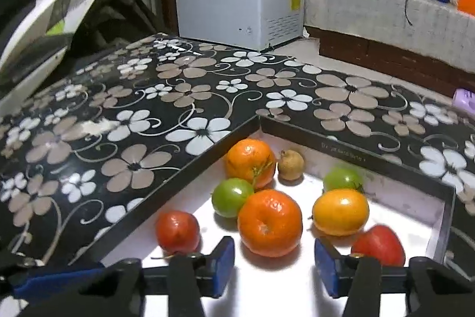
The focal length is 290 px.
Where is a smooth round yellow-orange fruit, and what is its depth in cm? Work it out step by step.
Position in the image: (342, 211)
Edge pixels: (312, 212), (369, 212)
Apparent span = 369 - 312 = 57 px
Physical span ≈ 3.8 cm
Depth = focal length · physical span / apparent span = 290 · 3.8 / 57 = 19.3 cm
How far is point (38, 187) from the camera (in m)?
0.236
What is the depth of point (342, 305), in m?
0.161
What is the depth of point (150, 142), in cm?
29.1
